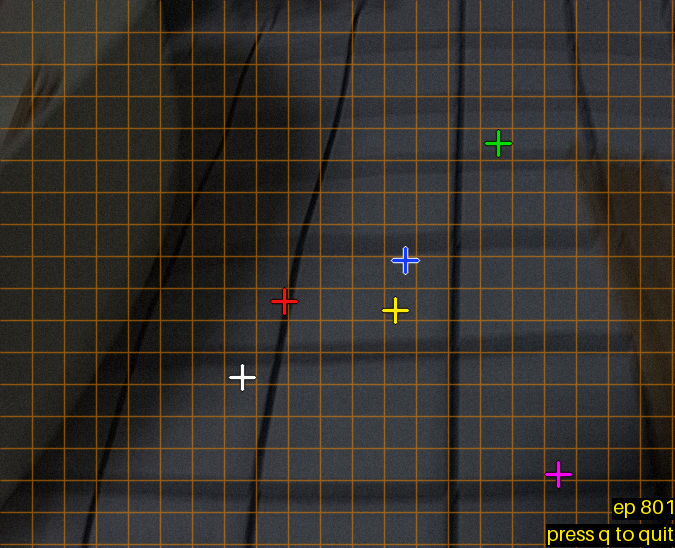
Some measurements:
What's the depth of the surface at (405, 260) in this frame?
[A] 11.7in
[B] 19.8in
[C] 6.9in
C
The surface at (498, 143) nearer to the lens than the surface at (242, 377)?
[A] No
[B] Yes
A
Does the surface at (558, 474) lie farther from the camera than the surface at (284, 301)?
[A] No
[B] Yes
A
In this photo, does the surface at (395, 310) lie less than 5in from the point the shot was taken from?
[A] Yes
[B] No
B
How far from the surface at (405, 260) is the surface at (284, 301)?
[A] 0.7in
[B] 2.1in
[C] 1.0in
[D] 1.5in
D
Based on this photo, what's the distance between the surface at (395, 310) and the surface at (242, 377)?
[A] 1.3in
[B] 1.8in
B
